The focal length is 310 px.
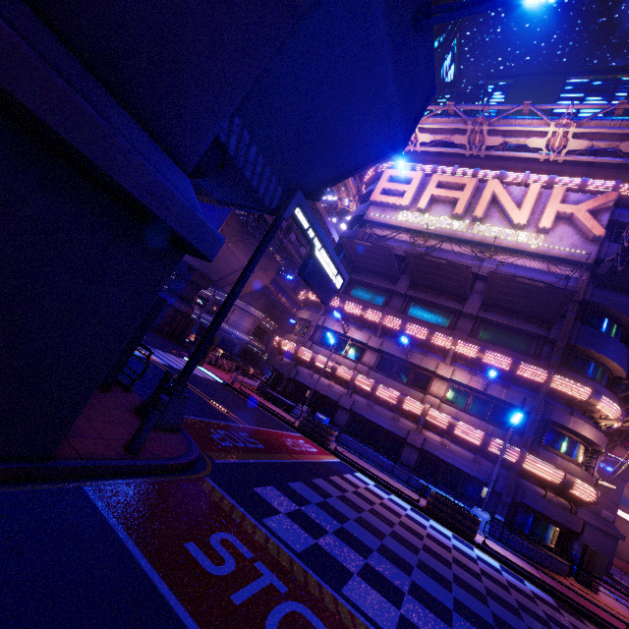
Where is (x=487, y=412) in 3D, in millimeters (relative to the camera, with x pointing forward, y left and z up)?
(18812, -10376, -5850)

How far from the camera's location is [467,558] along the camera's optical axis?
36.1 feet

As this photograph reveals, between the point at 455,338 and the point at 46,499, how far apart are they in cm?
2043

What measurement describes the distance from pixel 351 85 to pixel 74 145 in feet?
24.8

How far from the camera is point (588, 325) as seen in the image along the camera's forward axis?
19.0 metres

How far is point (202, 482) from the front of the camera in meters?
6.38

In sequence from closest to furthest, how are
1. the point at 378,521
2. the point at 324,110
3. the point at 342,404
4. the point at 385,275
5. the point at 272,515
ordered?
the point at 272,515, the point at 324,110, the point at 378,521, the point at 342,404, the point at 385,275

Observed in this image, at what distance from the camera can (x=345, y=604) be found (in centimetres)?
492

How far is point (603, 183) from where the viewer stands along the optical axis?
20.6 meters

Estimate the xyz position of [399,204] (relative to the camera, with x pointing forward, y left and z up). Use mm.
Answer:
(24875, -6724, 8667)

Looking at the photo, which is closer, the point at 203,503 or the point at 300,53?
the point at 203,503

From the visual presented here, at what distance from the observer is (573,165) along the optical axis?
2483 cm

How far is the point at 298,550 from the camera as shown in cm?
573

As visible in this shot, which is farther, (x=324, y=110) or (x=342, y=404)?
(x=342, y=404)

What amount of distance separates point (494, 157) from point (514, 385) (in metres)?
20.6

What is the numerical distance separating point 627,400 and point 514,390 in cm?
1327

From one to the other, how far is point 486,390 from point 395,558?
1406 centimetres

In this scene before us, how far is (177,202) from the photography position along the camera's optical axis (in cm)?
426

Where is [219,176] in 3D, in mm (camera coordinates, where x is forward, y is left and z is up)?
(10719, 3232, 4706)

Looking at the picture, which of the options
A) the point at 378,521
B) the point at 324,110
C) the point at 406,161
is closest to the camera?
the point at 324,110

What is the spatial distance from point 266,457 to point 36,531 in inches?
292

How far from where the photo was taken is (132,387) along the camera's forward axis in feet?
30.4

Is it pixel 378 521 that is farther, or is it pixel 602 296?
pixel 602 296
